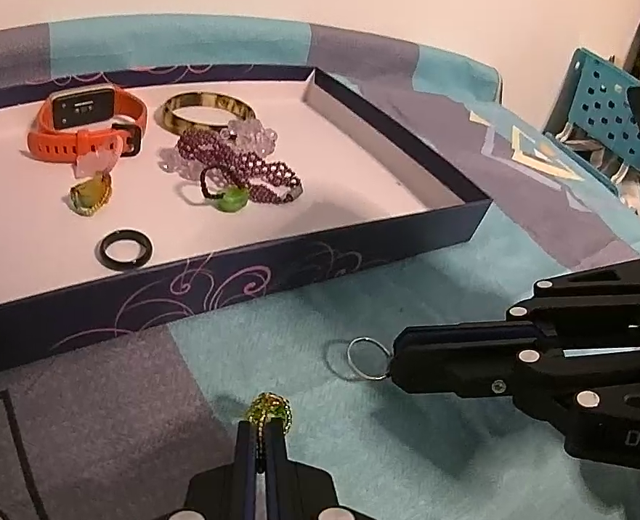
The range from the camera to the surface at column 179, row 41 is 13.7 inches.
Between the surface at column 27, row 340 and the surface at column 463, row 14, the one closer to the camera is the surface at column 27, row 340.
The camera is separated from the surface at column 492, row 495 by 5.5 inches.
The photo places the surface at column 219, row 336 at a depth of 6.3 inches.
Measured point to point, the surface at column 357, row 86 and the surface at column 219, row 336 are 12.4 inches apart.
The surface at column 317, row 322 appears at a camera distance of 7.0 inches.
